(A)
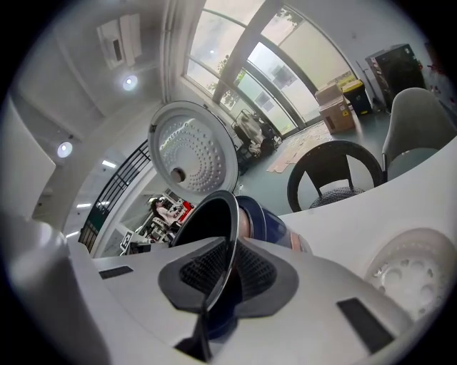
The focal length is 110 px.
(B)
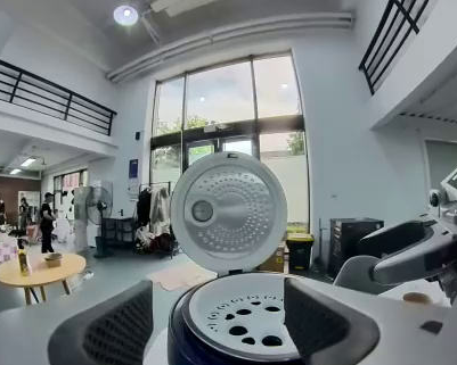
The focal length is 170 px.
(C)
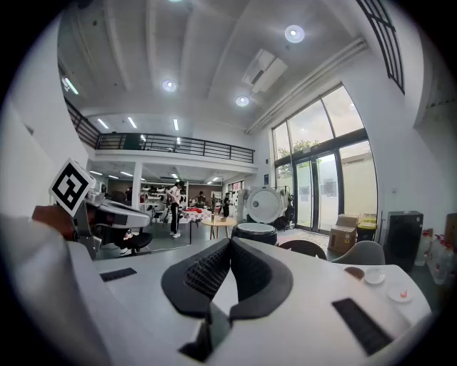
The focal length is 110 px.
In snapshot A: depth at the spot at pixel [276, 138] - 326 cm
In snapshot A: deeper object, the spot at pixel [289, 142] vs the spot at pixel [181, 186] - the spot at pixel [289, 142]
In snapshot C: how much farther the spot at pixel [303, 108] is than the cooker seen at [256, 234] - 285 cm
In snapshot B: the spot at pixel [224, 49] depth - 394 cm
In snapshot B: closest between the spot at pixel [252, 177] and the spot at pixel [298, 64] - the spot at pixel [252, 177]
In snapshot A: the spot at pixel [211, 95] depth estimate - 356 cm
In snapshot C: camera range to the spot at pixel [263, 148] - 555 cm
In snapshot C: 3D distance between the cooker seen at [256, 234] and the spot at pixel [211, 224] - 133 cm
